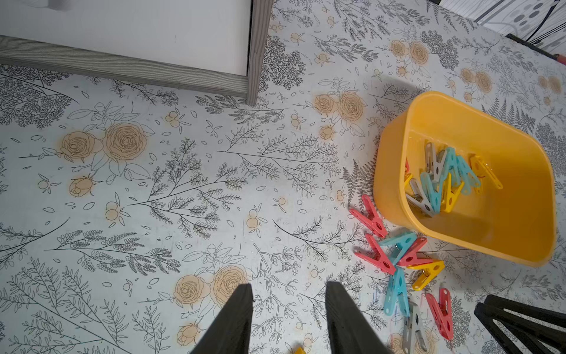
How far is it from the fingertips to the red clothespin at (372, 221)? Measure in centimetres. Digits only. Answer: 19.1
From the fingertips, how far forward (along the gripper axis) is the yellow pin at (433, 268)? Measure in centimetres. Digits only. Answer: 12.3
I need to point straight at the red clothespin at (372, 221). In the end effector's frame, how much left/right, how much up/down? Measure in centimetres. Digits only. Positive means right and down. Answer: (+11.1, +7.3)
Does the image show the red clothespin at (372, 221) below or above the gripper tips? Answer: above
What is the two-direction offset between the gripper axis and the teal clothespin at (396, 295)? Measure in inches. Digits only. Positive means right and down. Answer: (+5.4, +5.8)
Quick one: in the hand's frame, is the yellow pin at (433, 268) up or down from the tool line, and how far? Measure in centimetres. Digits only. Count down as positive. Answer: +13.5
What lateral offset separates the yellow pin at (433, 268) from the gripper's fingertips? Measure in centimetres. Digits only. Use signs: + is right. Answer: +19.9
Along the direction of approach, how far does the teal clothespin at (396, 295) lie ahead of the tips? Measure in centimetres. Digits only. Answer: 9.5
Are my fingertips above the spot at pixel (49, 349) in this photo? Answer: yes
